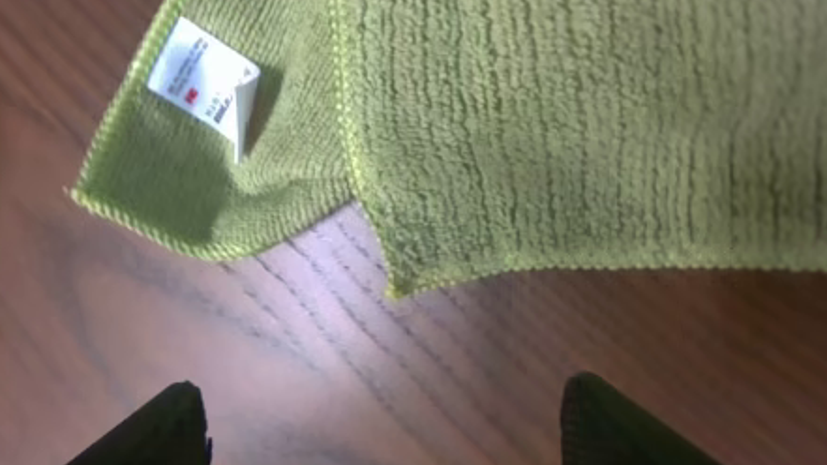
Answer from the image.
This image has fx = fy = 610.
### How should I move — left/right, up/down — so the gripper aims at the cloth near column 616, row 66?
5.3 centimetres to the right / 4.3 centimetres up.

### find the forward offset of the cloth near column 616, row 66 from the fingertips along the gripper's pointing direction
Around 6.1 centimetres.

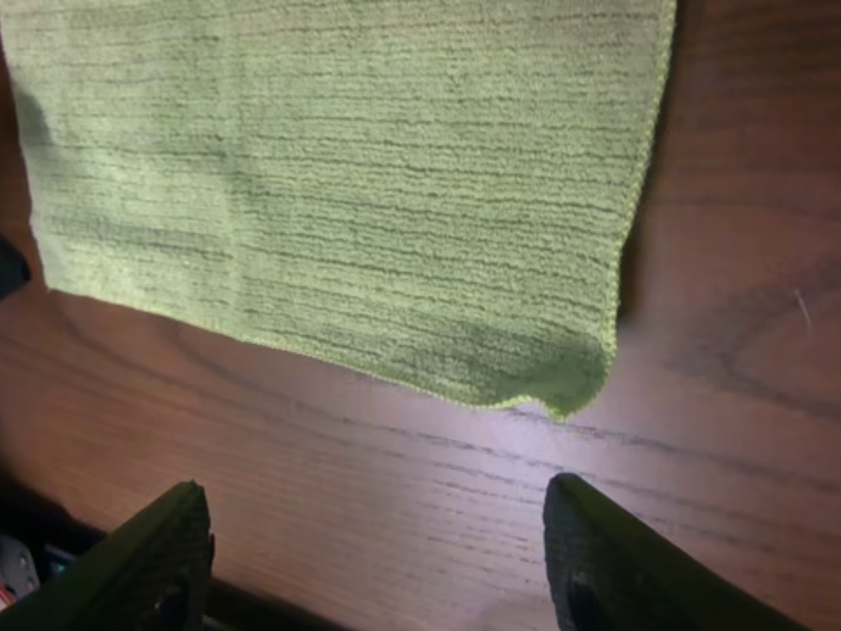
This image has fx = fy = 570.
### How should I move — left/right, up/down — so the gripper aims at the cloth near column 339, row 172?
1.1 centimetres to the left / 3.0 centimetres up.

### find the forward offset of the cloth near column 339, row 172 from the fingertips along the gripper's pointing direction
Around 14.5 centimetres.

